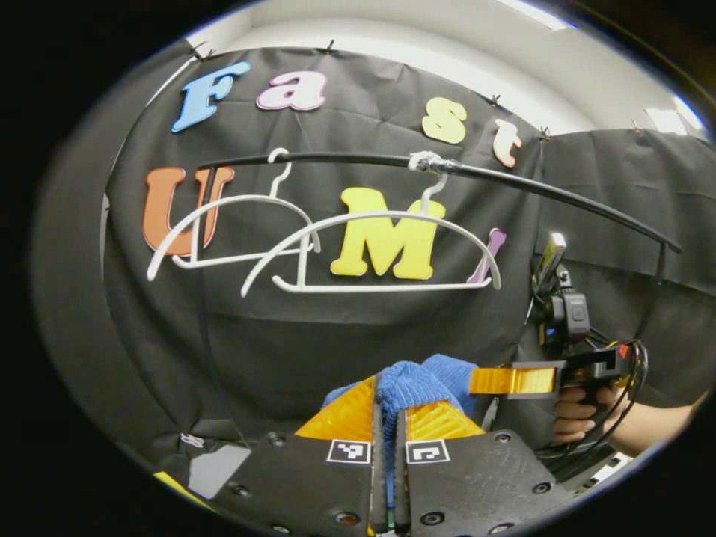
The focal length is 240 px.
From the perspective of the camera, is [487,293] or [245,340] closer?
[245,340]

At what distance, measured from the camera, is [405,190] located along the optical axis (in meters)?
0.674

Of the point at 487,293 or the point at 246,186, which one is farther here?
the point at 487,293

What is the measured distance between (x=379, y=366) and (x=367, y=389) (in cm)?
73.6

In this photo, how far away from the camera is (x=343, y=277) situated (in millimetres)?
688

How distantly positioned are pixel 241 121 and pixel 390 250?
64.1cm

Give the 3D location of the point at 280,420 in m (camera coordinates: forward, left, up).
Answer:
(0.737, 0.337, -0.679)

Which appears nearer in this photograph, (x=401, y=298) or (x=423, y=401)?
(x=423, y=401)

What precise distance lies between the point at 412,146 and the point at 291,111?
39.4cm

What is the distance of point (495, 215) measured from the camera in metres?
0.700

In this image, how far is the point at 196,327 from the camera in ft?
1.944

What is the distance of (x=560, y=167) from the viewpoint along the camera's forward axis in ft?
2.010

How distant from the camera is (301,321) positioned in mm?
669

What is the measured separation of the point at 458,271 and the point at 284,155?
0.681 metres

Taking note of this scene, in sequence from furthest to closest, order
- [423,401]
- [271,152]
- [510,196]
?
[510,196] → [271,152] → [423,401]

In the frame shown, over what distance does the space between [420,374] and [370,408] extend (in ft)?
0.138

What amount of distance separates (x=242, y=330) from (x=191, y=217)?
53.8cm

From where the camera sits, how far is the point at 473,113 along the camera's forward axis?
2.087 feet

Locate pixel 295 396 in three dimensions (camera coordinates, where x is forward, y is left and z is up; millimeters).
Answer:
(723, 239, -511)

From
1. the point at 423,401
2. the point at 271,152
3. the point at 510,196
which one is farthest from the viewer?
the point at 510,196

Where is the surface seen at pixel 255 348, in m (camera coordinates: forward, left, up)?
(0.648, 0.322, -0.273)

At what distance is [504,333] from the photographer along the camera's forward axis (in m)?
0.773

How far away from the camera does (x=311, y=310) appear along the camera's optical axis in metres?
0.671
